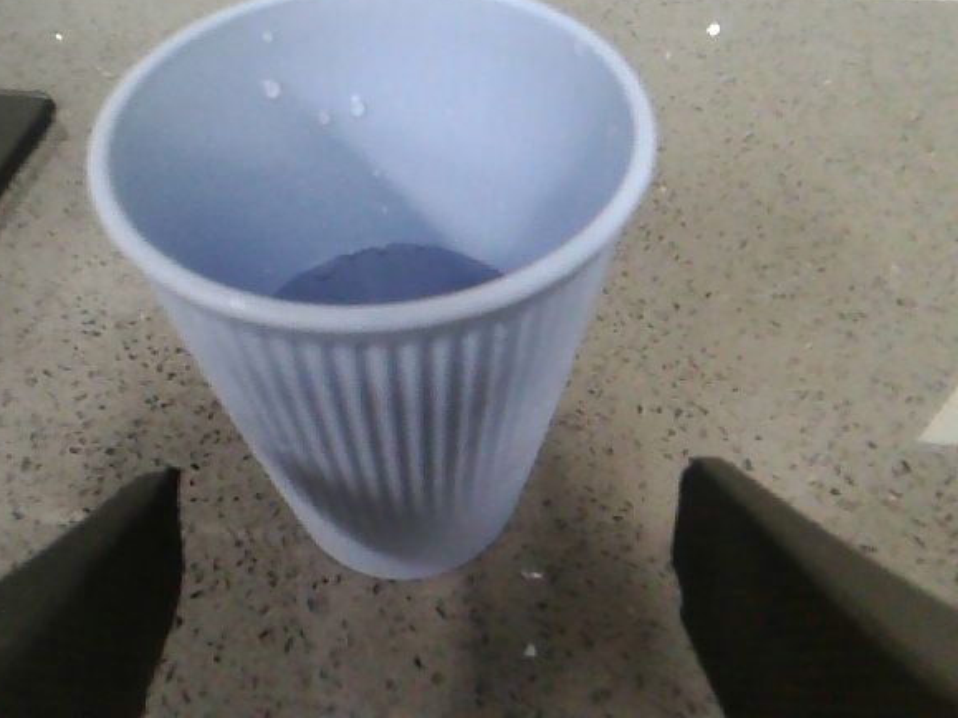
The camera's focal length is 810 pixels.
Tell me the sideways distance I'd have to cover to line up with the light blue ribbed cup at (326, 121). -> Left: 2.1cm
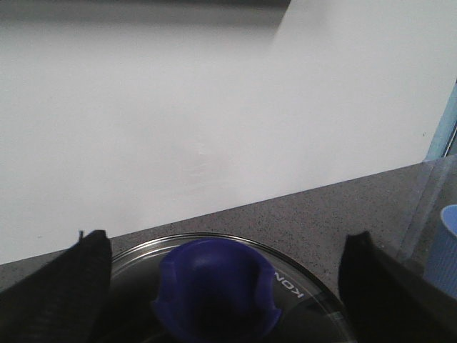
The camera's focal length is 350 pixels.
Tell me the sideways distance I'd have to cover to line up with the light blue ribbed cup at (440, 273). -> Right: 21.8cm
